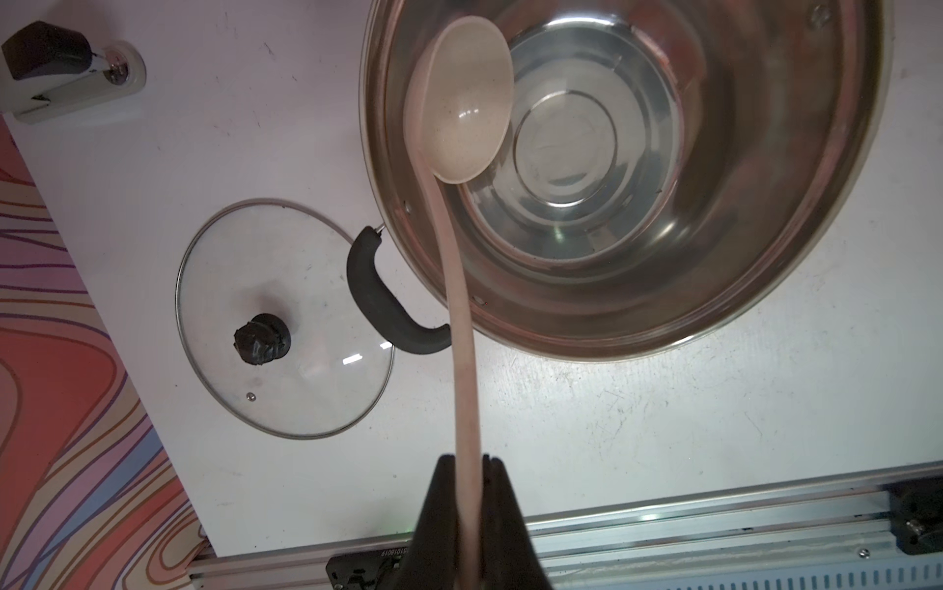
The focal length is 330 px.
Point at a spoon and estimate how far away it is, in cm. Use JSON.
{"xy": [459, 95], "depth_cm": 21.8}
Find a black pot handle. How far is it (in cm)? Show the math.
Location: (414, 339)
Edge pixels: (351, 247), (431, 353)
Span in the image = √((431 − 351)² + (353 − 247)²) = 133 px
Physical span ≈ 7.8 cm
Distance = focal length × physical span / span in the image = 330 × 7.8 / 133 = 19.4 cm
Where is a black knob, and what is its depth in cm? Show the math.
Location: (263, 339)
Edge pixels: (250, 320), (274, 359)
Span in the image = √((274 − 250)² + (359 − 320)²) = 46 px
Physical span ≈ 4.1 cm
Distance = focal length × physical span / span in the image = 330 × 4.1 / 46 = 29.4 cm
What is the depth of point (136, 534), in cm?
41.6
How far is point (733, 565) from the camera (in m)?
0.35
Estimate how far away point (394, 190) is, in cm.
20.4
